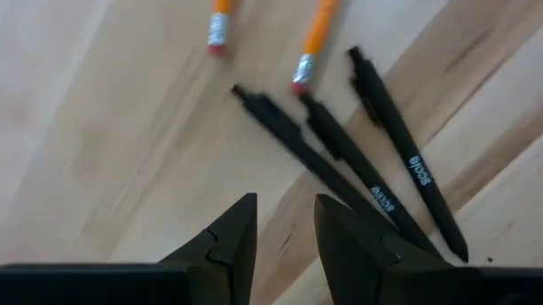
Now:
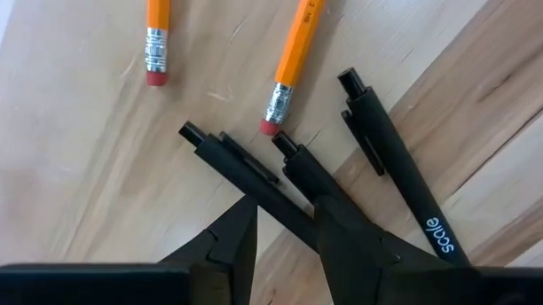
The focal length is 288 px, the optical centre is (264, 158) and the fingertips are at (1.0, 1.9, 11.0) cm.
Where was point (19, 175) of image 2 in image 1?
[94, 128]
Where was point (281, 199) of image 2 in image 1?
[304, 146]
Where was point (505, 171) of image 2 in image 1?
[465, 123]
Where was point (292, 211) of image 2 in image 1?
[312, 151]
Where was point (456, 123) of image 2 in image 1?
[430, 87]
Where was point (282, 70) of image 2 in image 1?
[309, 43]
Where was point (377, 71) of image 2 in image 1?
[375, 46]
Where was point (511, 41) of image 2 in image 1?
[465, 29]
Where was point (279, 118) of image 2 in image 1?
[304, 80]
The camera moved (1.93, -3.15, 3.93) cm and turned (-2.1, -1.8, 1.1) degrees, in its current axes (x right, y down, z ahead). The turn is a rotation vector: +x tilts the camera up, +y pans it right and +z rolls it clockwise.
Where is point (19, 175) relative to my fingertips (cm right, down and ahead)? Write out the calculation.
Same point in image 1: (94, 128)
Lens distortion: small
With the camera's turn undone = (94, 128) rotated by (2.1, 1.8, -1.1) degrees = (105, 121)
Disparity in x = 105 - 19 = 86 px
Pixels from centre = 105 - 264 = -159 px
Depth = (focal length * move right - pixels from centre * move ahead) / disparity = (288 * 1.93 - (-159) * 3.93) / 86 = (555.84 - (-624.87)) / 86 = 1180.71 / 86 = 13.7 cm
Right of the camera ≈ -11.9 cm
Down from the camera ≈ 0.8 cm
Offset = (right, down, depth) - fingertips = (-11.9, 0.8, 13.7) - (1.0, 1.9, 11.0) = (-12.9, -1.1, 2.7) cm
Is that point where the fingertips would close? no
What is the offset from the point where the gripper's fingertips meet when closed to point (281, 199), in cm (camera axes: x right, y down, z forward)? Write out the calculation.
Same point in image 1: (304, 146)
Lens distortion: small
With the camera's turn undone = (304, 146) rotated by (2.1, 1.8, -1.1) degrees = (313, 134)
Disparity in y = 134 - 199 = -65 px
Pixels from centre = 134 - 158 = -24 px
Depth = (focal length * move down - pixels from centre * move ahead) / disparity = (288 * (-3.15) - (-24) * 3.93) / (-65) = (-907.2 - (-94.32)) / (-65) = -812.88 / (-65) = 12.5 cm
Right of the camera = (x - centre x) * depth / focal length = (281 - 264) * 12.5 / 288 = 0.7 cm
Down from the camera = (y - centre y) * depth / focal length = (199 - 158) * 12.5 / 288 = 1.8 cm
Offset = (right, down, depth) - fingertips = (0.7, 1.8, 12.5) - (1.0, 1.9, 11.0) = (-0.3, -0.1, 1.5) cm
Is that point where the fingertips would close? maybe
